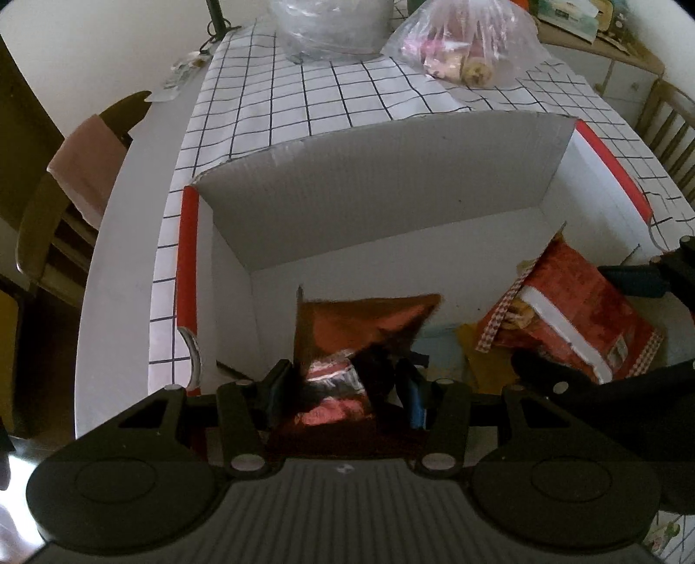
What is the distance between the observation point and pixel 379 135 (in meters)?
0.17

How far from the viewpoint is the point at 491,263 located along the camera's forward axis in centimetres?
24.2

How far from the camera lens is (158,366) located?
230 mm

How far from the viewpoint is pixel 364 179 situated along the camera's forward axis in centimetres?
20.1

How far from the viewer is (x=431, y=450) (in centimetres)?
6.4

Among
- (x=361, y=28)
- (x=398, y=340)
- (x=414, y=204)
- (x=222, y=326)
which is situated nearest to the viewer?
(x=398, y=340)

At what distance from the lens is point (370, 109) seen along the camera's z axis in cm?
34.9

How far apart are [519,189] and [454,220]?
0.06m

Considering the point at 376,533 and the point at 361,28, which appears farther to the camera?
the point at 361,28

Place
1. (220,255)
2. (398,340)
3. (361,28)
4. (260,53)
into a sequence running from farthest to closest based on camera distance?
(260,53)
(361,28)
(220,255)
(398,340)

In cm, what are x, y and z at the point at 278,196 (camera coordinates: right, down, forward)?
(-4.1, -5.9, 19.6)

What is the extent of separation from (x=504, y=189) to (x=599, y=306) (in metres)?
0.13

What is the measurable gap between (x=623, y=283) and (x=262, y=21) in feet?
2.46

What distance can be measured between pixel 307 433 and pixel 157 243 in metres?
0.28

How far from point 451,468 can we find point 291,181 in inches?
6.90

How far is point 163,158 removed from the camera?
359mm

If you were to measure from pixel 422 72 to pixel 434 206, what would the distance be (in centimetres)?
27.8

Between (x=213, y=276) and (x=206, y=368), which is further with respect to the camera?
(x=213, y=276)

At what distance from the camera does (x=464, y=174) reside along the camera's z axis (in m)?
0.21

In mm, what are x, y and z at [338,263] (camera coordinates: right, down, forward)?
(-4, -20, 254)

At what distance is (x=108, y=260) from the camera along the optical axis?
294 millimetres

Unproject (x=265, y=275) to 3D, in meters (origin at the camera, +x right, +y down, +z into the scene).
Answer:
(-0.063, -0.012, 0.254)

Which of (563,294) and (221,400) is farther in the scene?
(563,294)
